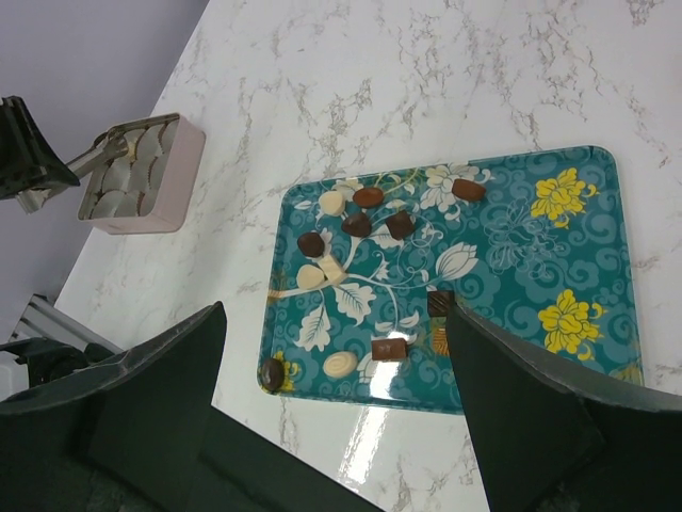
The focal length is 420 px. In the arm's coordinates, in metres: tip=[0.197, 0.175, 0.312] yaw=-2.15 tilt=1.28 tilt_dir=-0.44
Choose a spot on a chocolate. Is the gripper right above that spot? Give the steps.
Chocolate: pixel (356, 224)
Going straight down, the gripper lands at: (466, 382)
Gap right in the image ≈ -0.100 m
Gap up in the image ≈ 0.177 m
Image right, in the arm's axes = (cos(yaw), sin(yaw)) = (cos(-2.15), sin(-2.15)) = (-0.547, -0.837)
Image up, in the arm's axes = (-sin(yaw), cos(yaw)) = (0.837, -0.547)
Move = gap right × image right + gap up × image up = -0.100 × (-0.547, -0.837) + 0.177 × (0.837, -0.547) = (0.203, -0.013) m
Target = tip + move = (0.197, 0.175) + (0.203, -0.013) = (0.400, 0.162) m
Length of the move = √(0.203² + (-0.013)²) = 0.203 m
Lined up (within 0.02 m)? 0.203 ≥ 0.02, so no
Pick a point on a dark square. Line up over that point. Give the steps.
Dark square: pixel (439, 301)
Going straight down, the gripper lands at: (466, 382)
Gap right in the image ≈ -0.015 m
Gap up in the image ≈ 0.078 m
Image right, in the arm's axes = (cos(yaw), sin(yaw)) = (cos(-2.15), sin(-2.15)) = (-0.547, -0.837)
Image up, in the arm's axes = (-sin(yaw), cos(yaw)) = (0.837, -0.547)
Move = gap right × image right + gap up × image up = -0.015 × (-0.547, -0.837) + 0.078 × (0.837, -0.547) = (0.073, -0.030) m
Target = tip + move = (0.197, 0.175) + (0.073, -0.030) = (0.270, 0.145) m
Length of the move = √(0.073² + (-0.030)²) = 0.079 m
Lined up before the move (within 0.02 m)? 0.079 ≥ 0.02, so no
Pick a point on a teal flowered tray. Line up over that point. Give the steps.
Teal flowered tray: pixel (534, 255)
Going straight down, the gripper lands at: (466, 382)
Gap right in the image ≈ 0.079 m
Gap up in the image ≈ 0.116 m
Image right, in the arm's axes = (cos(yaw), sin(yaw)) = (cos(-2.15), sin(-2.15)) = (-0.547, -0.837)
Image up, in the arm's axes = (-sin(yaw), cos(yaw)) = (0.837, -0.547)
Move = gap right × image right + gap up × image up = 0.079 × (-0.547, -0.837) + 0.116 × (0.837, -0.547) = (0.054, -0.130) m
Target = tip + move = (0.197, 0.175) + (0.054, -0.130) = (0.251, 0.045) m
Length of the move = √(0.054² + (-0.130)²) = 0.141 m
Lined up before the move (within 0.02 m)? 0.141 ≥ 0.02, so no
